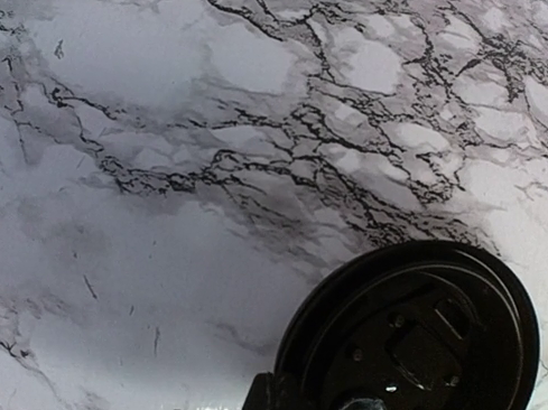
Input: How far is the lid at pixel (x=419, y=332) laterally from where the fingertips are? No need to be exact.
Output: 47 mm to the right.
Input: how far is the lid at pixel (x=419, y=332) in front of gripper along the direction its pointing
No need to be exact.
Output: 19 mm.
